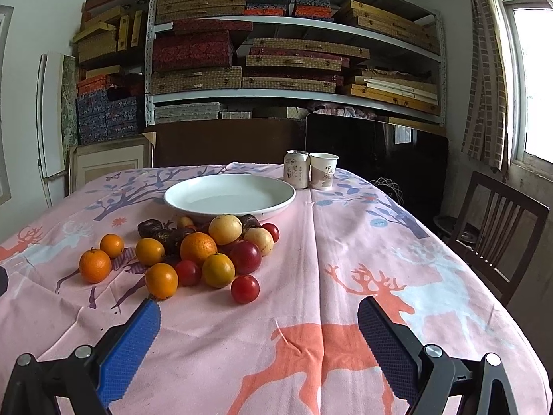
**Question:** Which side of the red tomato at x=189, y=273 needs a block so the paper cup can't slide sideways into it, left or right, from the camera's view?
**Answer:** Right.

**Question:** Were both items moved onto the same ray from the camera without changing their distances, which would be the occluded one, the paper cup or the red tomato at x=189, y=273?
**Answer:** The paper cup.

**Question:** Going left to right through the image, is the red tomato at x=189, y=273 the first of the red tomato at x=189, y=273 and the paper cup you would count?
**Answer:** Yes.

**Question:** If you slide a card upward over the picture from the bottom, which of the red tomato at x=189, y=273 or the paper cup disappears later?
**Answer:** The paper cup.

